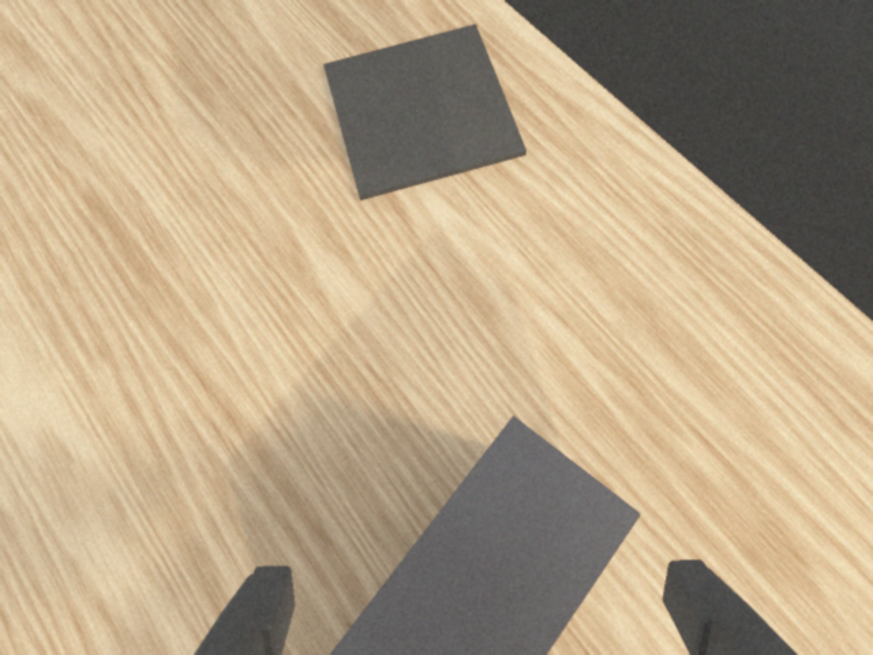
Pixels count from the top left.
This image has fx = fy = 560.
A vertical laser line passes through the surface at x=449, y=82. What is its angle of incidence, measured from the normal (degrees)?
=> 0°
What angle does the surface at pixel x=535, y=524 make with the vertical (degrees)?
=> 90°
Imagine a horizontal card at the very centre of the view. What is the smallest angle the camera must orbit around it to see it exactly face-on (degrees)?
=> 19°
